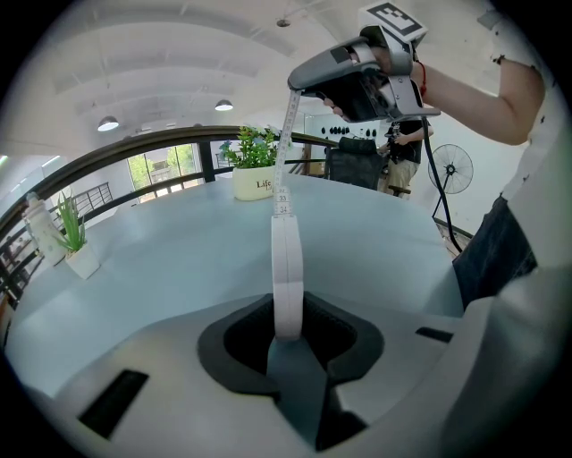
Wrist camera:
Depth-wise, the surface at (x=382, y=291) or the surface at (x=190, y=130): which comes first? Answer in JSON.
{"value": "surface at (x=382, y=291)"}
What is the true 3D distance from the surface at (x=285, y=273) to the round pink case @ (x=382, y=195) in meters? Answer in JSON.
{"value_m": null}
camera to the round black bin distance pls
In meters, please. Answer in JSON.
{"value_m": null}
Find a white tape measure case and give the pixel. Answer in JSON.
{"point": [287, 267]}
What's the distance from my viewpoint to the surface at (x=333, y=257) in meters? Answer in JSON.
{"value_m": 0.158}
